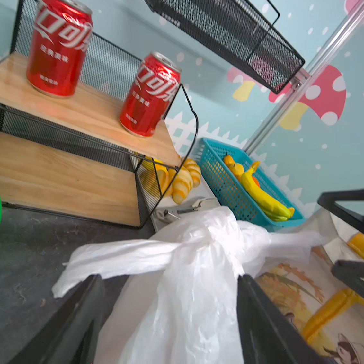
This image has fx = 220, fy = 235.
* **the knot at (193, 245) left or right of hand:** right
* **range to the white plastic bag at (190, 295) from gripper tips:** 3.7 inches
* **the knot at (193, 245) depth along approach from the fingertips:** 3.3 inches
